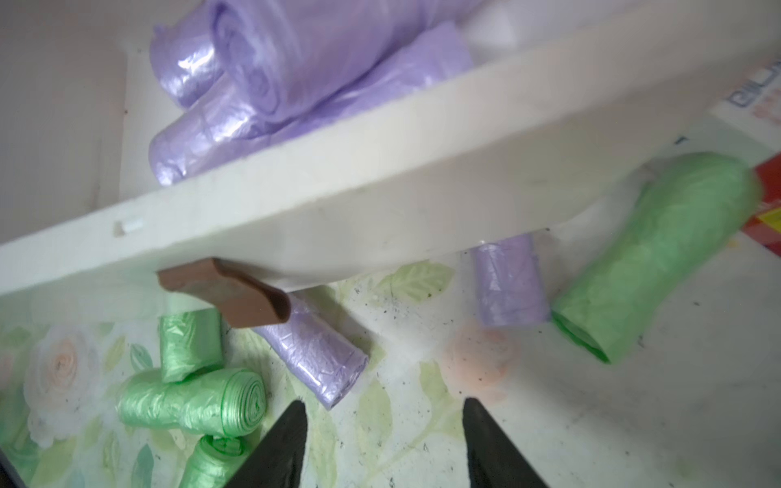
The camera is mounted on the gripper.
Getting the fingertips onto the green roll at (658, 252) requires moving 5.2 inches to the right, 1.2 inches up and 2.2 inches forward.
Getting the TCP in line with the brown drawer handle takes 1.8 inches to the left and 1.7 inches up.
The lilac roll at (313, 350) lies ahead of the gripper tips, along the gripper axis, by 2.5 inches.
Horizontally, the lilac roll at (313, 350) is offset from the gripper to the left.
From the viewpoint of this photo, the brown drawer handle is 3.2 inches away.
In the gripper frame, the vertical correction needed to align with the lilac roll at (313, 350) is 1.4 inches down.
